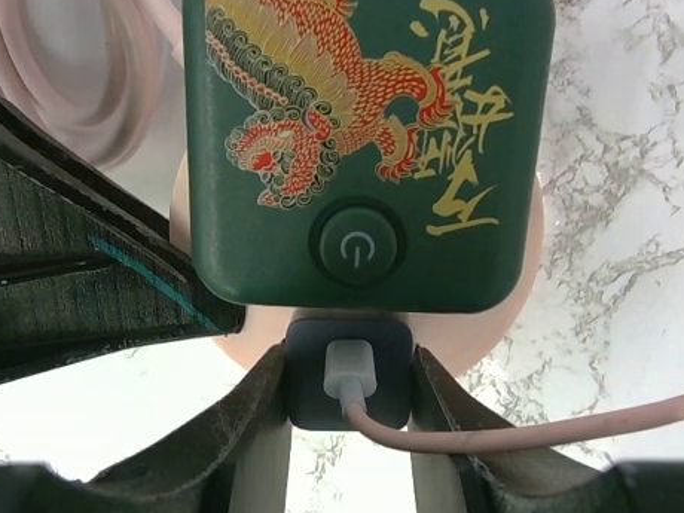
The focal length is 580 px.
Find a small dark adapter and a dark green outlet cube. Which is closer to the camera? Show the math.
Small dark adapter: pixel (307, 379), depth ≈ 13.2 cm
Dark green outlet cube: pixel (368, 121), depth ≈ 10.6 cm
Comparison: 10.6 < 13.2
Answer: dark green outlet cube
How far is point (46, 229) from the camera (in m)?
0.135
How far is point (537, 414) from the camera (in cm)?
22.2
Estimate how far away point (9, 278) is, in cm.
13.4
